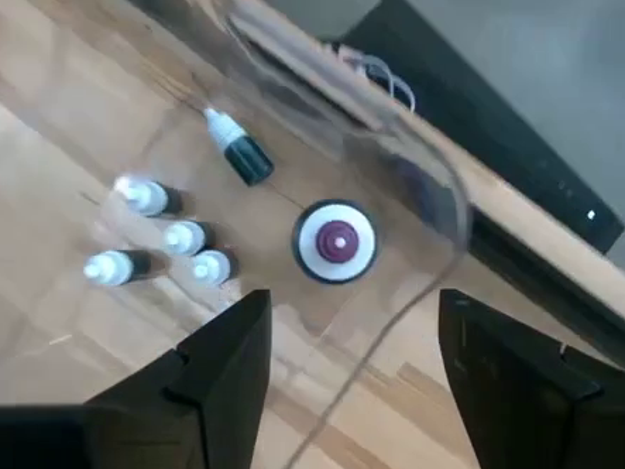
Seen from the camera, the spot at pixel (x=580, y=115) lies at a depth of 105.3 cm.
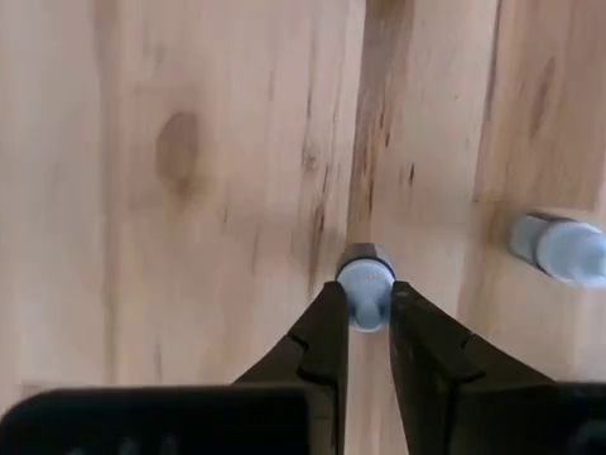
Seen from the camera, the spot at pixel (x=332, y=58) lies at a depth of 14.3 cm.
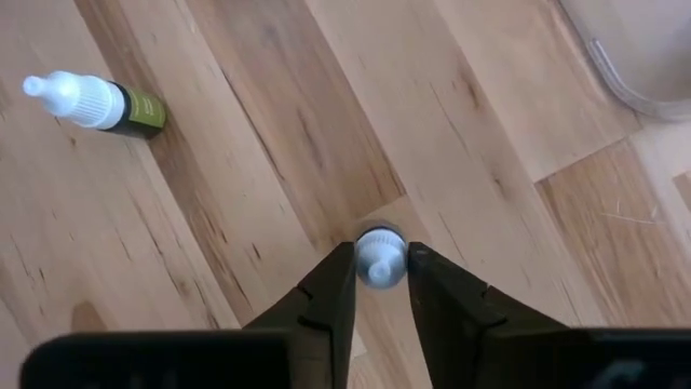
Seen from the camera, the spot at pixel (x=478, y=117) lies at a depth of 13.4 cm.
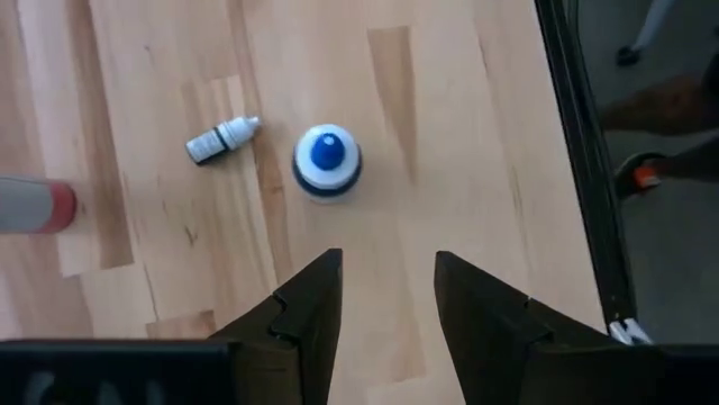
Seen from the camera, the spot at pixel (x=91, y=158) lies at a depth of 24.0 cm.
